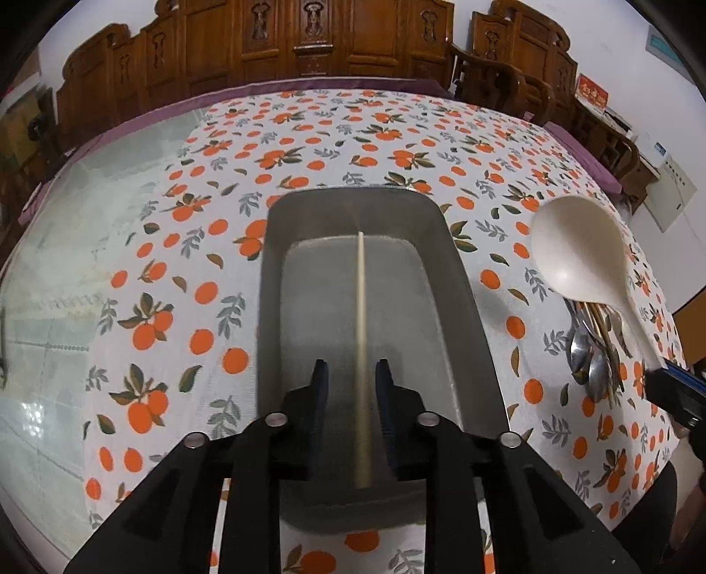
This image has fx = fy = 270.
The spot at pixel column 580, row 276 or the spot at pixel column 468, row 92: which one is nearer the camera?
Answer:
The spot at pixel column 580, row 276
How far does the camera sit from the spot at pixel column 157, row 333?
Answer:
~17.7 cm
Which of the two, the spot at pixel column 524, row 313 or the spot at pixel column 132, row 356, is further from the camera?
Answer:
The spot at pixel column 524, row 313
the camera and the spot at pixel column 302, row 118 less than 30 cm apart? Reply YES or NO.
Answer:
NO
How far off is the spot at pixel column 203, row 134 from whoever took this picture?
Answer:
~33.7 cm
